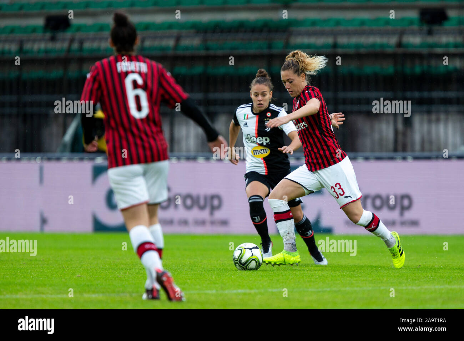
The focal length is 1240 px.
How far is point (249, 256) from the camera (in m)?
12.906
